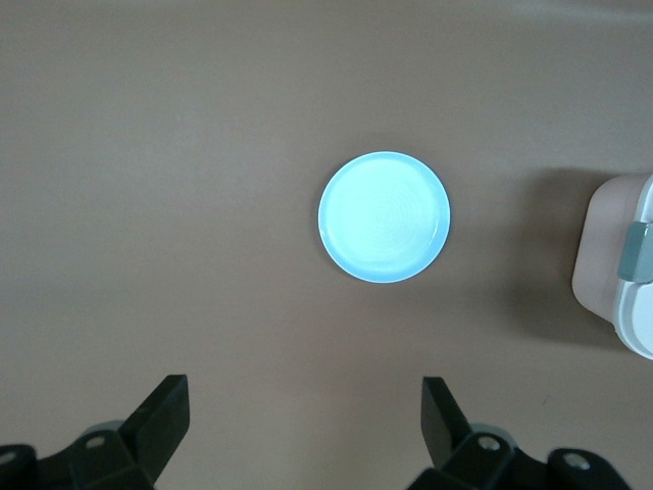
- How far is it, along the gripper's heading, from the fingertips to the blue plate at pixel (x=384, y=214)?
- Approx. 16.3 in
- Is the blue plate to your left, gripper-wise?
- No
- In the wrist cam view, is the blue plate up or down from where the gripper points, and by how much?
- 3.0 in up
